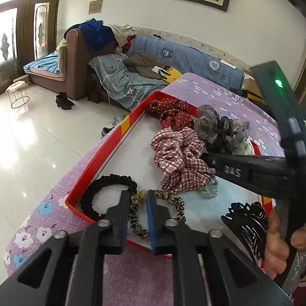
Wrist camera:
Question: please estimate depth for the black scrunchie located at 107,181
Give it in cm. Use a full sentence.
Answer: The black scrunchie located at 107,181 has a depth from the camera of 14.3 cm.

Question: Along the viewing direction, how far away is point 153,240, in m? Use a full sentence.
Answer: Point 153,240 appears at a camera distance of 0.066 m.

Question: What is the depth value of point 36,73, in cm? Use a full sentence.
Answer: Point 36,73 is at a depth of 142.7 cm.

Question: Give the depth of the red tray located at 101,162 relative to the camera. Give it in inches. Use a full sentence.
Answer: The estimated depth of the red tray located at 101,162 from the camera is 6.0 in.

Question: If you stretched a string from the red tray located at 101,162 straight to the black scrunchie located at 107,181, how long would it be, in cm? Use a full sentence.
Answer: Measured in 3D, the distance from the red tray located at 101,162 to the black scrunchie located at 107,181 is 2.3 cm.

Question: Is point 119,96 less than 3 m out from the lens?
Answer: yes

